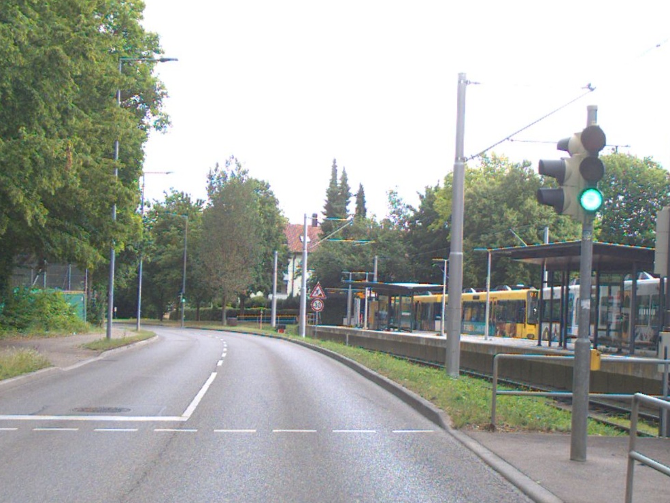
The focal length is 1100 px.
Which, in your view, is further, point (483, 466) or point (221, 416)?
point (221, 416)

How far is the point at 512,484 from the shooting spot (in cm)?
964

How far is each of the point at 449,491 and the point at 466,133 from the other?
17343mm

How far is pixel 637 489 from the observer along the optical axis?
9268 mm

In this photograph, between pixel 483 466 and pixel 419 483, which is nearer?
pixel 419 483

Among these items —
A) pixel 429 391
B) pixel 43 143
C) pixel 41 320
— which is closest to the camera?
pixel 429 391

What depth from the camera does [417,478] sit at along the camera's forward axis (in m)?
10.0

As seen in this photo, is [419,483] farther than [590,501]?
Yes

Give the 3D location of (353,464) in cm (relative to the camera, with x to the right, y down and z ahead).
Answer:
(18, 200, 1077)

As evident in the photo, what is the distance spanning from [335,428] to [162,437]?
2.29 m

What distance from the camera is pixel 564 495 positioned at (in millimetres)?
8836

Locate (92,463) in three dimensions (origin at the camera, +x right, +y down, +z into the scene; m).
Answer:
(-2.35, 1.96, 10.59)

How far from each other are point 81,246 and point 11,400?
1454 cm

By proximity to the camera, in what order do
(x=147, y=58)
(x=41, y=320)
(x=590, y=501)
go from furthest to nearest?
1. (x=147, y=58)
2. (x=41, y=320)
3. (x=590, y=501)

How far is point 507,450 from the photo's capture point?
1160 cm

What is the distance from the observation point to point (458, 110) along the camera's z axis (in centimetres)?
2588

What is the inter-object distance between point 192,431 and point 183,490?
4.19 metres

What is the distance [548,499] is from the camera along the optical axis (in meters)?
8.58

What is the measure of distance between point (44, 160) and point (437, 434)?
12.1 metres

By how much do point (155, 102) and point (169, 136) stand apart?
145 centimetres

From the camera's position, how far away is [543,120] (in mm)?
26039

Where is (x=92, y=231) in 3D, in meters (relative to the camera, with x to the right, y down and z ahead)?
(-7.28, -0.55, 32.95)

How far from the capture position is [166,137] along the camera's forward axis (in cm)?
4613
